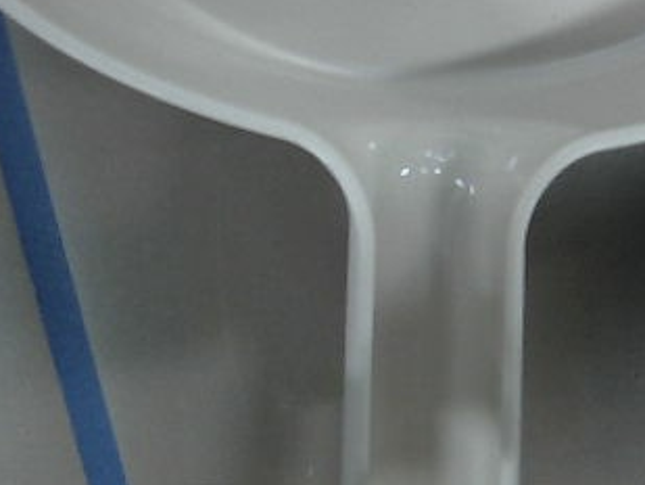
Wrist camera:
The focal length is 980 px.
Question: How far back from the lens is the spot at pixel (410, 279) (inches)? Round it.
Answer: It's about 7 in away.

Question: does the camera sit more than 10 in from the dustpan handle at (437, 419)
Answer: no

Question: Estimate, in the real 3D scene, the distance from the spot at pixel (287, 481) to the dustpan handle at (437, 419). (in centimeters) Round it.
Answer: I get 8 cm.

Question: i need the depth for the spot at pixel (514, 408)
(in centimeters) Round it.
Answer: I'd say 17 cm.

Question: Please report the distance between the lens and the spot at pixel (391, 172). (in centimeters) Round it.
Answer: Somewhere near 17 cm.

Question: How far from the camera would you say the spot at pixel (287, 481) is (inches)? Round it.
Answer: It's 10 in away.

